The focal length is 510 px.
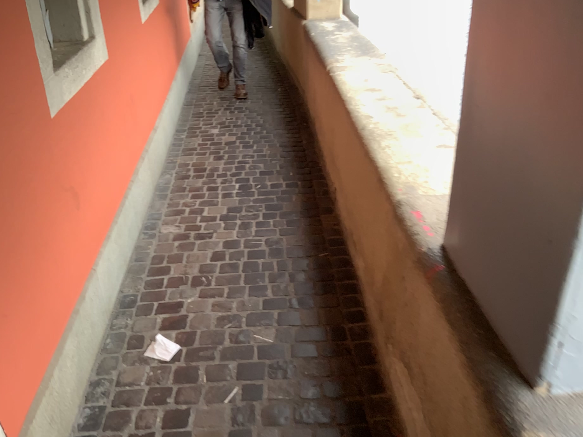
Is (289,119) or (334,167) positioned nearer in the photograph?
(334,167)

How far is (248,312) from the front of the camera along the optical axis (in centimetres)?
212

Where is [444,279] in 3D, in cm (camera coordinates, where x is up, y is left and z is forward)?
(-14, -36, 122)

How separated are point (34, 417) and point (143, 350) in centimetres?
55

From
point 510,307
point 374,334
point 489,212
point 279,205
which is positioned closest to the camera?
point 510,307

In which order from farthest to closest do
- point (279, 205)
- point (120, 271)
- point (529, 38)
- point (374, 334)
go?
point (279, 205)
point (120, 271)
point (374, 334)
point (529, 38)

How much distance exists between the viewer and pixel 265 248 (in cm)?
256

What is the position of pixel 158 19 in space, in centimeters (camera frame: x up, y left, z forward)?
(149, 100, 379)

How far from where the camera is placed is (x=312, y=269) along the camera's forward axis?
238 cm

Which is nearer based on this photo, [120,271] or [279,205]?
[120,271]

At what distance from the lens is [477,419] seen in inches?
38.7

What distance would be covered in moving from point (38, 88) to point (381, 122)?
4.34 feet

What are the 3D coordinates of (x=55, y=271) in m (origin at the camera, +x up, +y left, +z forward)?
(-0.17, 0.76, 1.62)

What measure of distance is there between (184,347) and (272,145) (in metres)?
2.12

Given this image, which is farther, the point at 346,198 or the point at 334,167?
the point at 334,167

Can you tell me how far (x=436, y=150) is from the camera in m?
1.91

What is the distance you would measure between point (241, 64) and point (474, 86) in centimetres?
407

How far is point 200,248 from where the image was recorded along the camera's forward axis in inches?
102

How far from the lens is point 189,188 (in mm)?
3199

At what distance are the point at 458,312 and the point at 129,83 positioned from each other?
231 centimetres

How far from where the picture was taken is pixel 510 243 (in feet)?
3.12

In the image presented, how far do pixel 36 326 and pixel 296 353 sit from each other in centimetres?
90

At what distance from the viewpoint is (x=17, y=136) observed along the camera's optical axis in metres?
1.42
